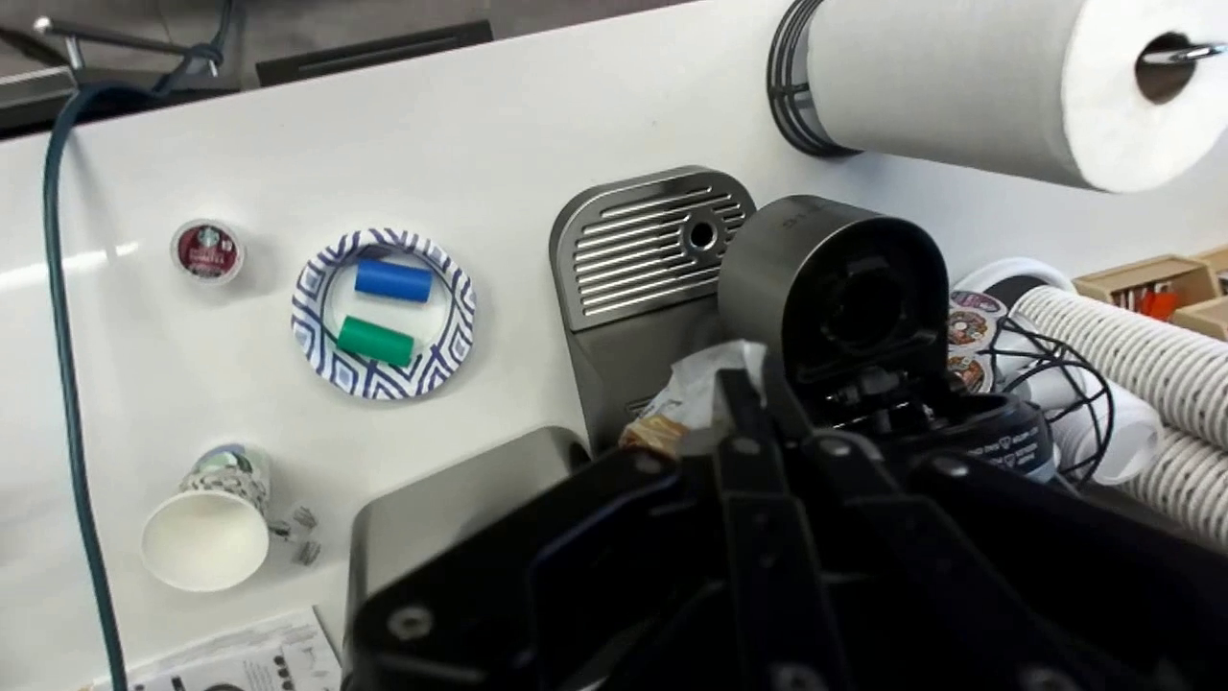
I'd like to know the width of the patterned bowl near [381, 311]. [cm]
The width across the patterned bowl near [381, 311] works out to 14.8 centimeters.

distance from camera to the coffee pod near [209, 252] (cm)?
In camera coordinates, the coffee pod near [209, 252] has a depth of 53.7 centimeters.

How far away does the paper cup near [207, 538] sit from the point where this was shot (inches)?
The camera is separated from the paper cup near [207, 538] by 23.3 inches.

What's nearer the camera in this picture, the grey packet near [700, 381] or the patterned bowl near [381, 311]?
Depth-wise, of the grey packet near [700, 381] and the patterned bowl near [381, 311], the nearer is the grey packet.

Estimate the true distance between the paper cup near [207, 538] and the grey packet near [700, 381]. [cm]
Measured point to point, the paper cup near [207, 538] and the grey packet near [700, 381] are 58.0 centimeters apart.

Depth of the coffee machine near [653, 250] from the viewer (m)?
The coffee machine near [653, 250] is at a depth of 0.654 meters.

